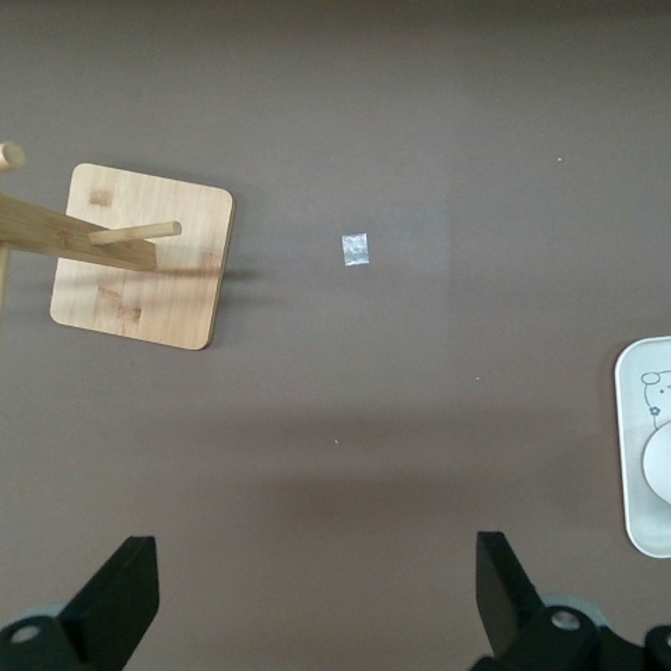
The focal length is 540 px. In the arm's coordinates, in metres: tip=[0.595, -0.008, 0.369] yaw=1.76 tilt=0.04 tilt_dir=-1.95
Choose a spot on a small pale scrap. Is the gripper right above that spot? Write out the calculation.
Small pale scrap: pixel (355, 250)
Spot straight below the gripper: (357, 379)
Gap right in the picture ~ 0.001 m
Gap up in the picture ~ 0.126 m
Picture right, in the arm's axes = (cos(yaw), sin(yaw)) = (cos(1.76), sin(1.76)) = (-0.188, 0.982)
Picture up, in the arm's axes = (-sin(yaw), cos(yaw)) = (-0.982, -0.188)
Move = gap right * picture right + gap up * picture up = 0.001 * (-0.188, 0.982) + 0.126 * (-0.982, -0.188) = (-0.124, -0.023) m
Target = tip + move = (0.595, -0.008) + (-0.124, -0.023) = (0.471, -0.031) m
Distance to move = sqrt((-0.124)**2 + (-0.023)**2) = 0.126 m
Lined up (within 0.02 m)? 0.126 >= 0.02, so no
